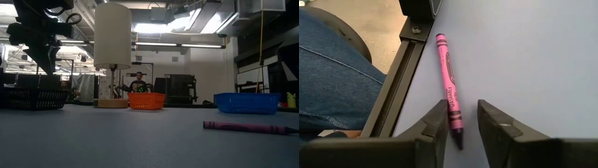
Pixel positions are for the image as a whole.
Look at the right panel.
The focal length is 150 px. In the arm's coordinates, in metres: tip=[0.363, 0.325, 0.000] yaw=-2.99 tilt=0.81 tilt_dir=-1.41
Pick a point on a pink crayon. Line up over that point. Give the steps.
Pink crayon: at (448, 74)
Where the gripper would land: (462, 110)
Error right in the image ~ -0.010 m
Error up in the image ~ 0.025 m
Image right, in the arm's axes = (cos(yaw), sin(yaw)) = (cos(-2.99), sin(-2.99)) = (-0.989, -0.151)
Image up, in the arm's axes = (-sin(yaw), cos(yaw)) = (0.151, -0.989)
Move = error right * image right + error up * image up = -0.010 * (-0.989, -0.151) + 0.025 * (0.151, -0.989) = (0.014, -0.023) m
Target = tip + move = (0.363, 0.325) + (0.014, -0.023) = (0.377, 0.302) m
Length of the move = sqrt(0.014**2 + (-0.023)**2) = 0.027 m
Already lined up (within 0.02 m)? 0.027 >= 0.02, so no
